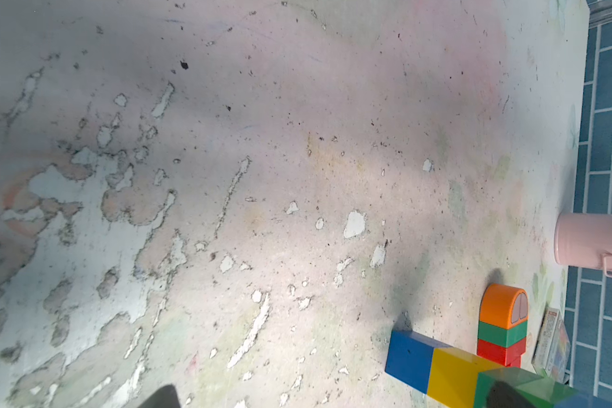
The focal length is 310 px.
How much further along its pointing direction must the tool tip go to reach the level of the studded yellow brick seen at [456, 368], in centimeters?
The studded yellow brick seen at [456, 368]: 8.4 cm.
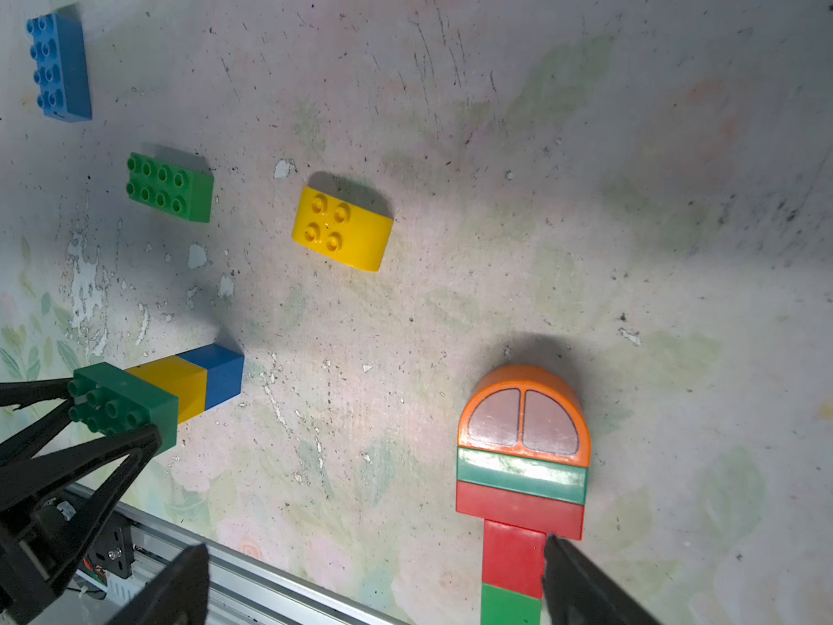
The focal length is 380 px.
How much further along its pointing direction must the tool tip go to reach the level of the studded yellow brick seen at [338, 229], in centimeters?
The studded yellow brick seen at [338, 229]: 16.5 cm.
